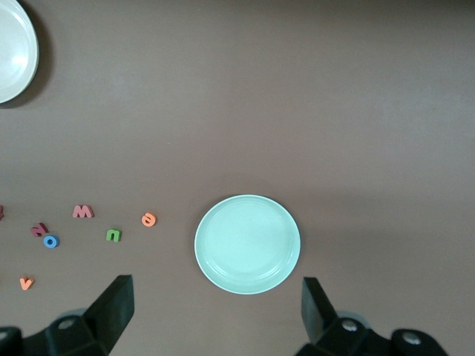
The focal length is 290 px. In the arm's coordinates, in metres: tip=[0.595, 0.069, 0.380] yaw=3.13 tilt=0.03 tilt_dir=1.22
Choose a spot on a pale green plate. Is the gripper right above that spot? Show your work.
Pale green plate: pixel (248, 237)
Where the gripper would land: (233, 182)
Offset right in the image ≈ 0.027 m
Offset up in the image ≈ -0.108 m
Image right, in the arm's axes = (cos(yaw), sin(yaw)) = (cos(3.13), sin(3.13)) = (-1.000, 0.012)
Image up, in the arm's axes = (-sin(yaw), cos(yaw)) = (-0.012, -1.000)
Move = offset right × image right + offset up × image up = 0.027 × (-1.000, 0.012) + (-0.108) × (-0.012, -1.000) = (-0.026, 0.108) m
New position = tip + move = (0.595, 0.069) + (-0.026, 0.108) = (0.569, 0.177) m
Length of the move = √((-0.026)² + 0.108²) = 0.111 m
Lined up (within 0.02 m)? 0.111 ≥ 0.02, so no
